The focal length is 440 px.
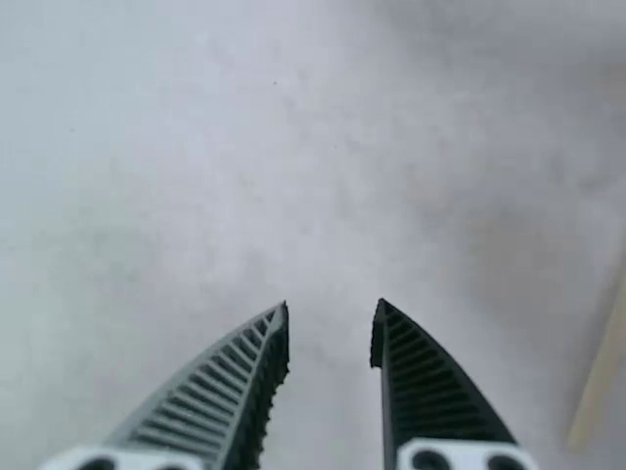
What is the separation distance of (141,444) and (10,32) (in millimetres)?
230

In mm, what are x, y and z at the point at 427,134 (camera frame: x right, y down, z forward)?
(42, -37, 162)

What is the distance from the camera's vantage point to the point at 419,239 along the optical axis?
0.518 ft

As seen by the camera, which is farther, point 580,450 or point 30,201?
point 30,201

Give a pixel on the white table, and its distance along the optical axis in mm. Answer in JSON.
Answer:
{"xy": [196, 147], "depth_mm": 185}

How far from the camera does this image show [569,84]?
15.3 centimetres

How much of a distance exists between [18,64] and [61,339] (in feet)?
0.443

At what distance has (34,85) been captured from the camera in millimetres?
210

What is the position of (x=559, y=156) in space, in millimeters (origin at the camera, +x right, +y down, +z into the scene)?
(84, -27, 151)

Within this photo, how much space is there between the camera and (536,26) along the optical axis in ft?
0.519

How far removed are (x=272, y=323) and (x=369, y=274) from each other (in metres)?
0.054

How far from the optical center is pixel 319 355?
0.528 feet

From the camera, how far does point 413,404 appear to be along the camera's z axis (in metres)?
0.092

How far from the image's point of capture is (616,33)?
15.1 cm

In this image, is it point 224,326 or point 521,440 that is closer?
point 521,440

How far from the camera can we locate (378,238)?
162 millimetres

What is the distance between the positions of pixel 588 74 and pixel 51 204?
0.724 ft
